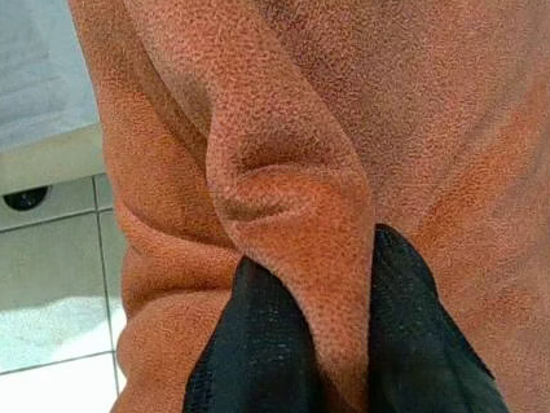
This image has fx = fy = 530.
Input: Camera distance of pixel (153, 330), in cm? Tell me briefly.
Output: Roughly 11.5 cm from the viewpoint.
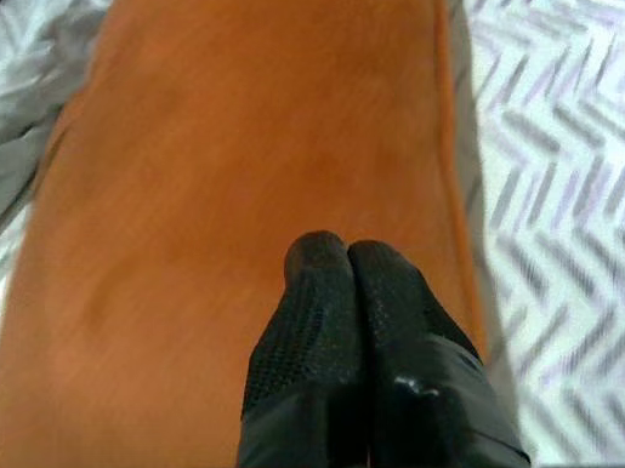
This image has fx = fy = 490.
Input: Camera distance of pixel (467, 117), in cm? Tell me briefly.
Output: Roughly 25.7 cm from the viewpoint.
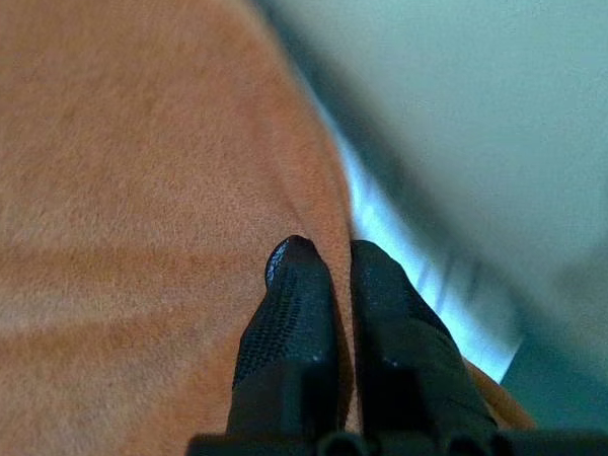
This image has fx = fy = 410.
Input: Camera distance of pixel (150, 287), in cm? Tell me briefly.
Output: Roughly 9.7 cm from the viewpoint.
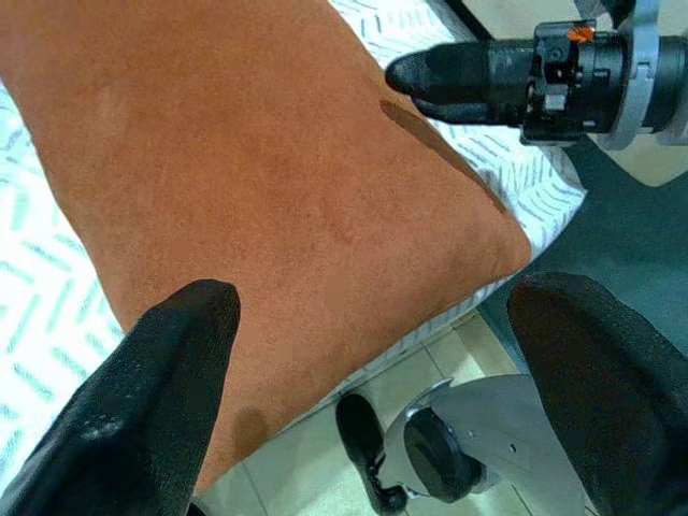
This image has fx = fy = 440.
Input: Camera distance of pixel (678, 269), in cm? Tell me briefly.
Output: Roughly 47.6 cm from the viewpoint.
